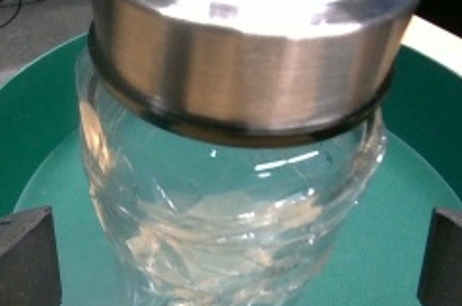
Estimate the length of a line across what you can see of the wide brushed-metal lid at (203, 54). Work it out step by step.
Actual size ≈ 4.5 cm
Endpoints: (92, 54), (395, 54)
Size in the image = 395 − 92 = 303 px
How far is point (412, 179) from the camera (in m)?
0.267
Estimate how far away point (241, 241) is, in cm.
7.1
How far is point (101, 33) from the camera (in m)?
0.062
